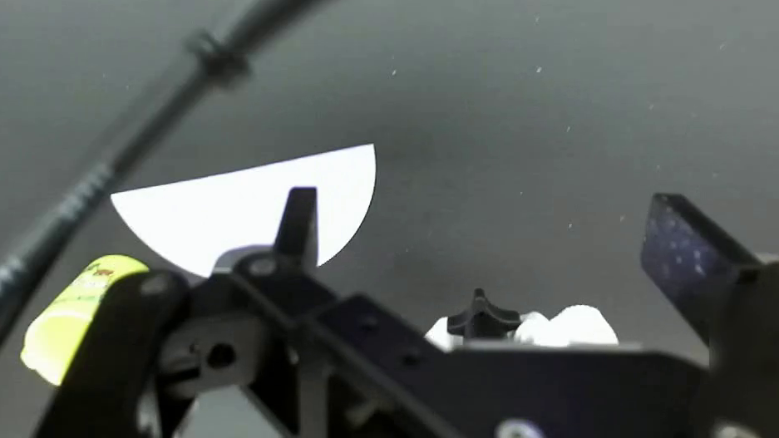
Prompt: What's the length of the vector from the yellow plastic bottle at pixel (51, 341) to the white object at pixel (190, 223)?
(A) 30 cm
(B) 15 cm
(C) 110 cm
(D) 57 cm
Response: (B)

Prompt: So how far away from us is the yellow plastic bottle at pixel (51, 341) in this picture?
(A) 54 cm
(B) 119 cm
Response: (A)

